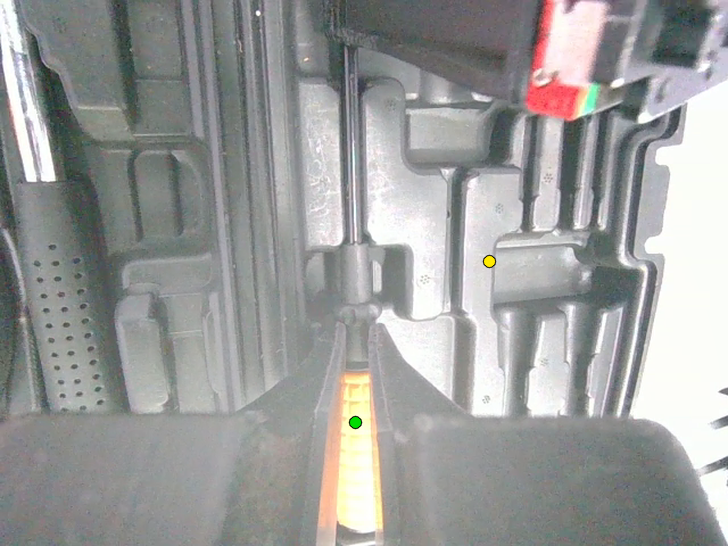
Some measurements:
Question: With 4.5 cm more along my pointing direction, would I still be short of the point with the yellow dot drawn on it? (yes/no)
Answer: No.

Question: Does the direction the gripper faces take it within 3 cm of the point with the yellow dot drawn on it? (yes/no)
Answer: No.

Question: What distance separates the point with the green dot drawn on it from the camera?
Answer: Around 13.4 cm.

